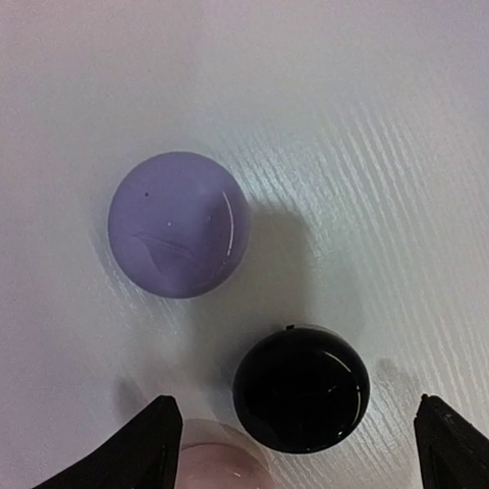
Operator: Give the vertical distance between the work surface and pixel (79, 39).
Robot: 0.0 centimeters
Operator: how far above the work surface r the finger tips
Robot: 3.6 centimeters
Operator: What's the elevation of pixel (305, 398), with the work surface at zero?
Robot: 2.0 centimeters
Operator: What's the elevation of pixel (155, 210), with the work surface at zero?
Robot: 1.9 centimeters
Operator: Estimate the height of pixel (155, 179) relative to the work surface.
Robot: 1.9 centimeters
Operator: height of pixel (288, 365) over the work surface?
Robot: 1.9 centimeters
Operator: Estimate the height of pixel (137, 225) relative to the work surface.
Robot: 1.9 centimeters
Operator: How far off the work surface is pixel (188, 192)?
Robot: 1.8 centimeters
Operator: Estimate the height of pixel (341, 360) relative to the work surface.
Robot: 1.9 centimeters
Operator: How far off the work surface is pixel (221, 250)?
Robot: 1.6 centimeters
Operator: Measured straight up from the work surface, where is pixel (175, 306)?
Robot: 0.0 centimeters
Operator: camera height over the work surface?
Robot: 12.7 centimeters
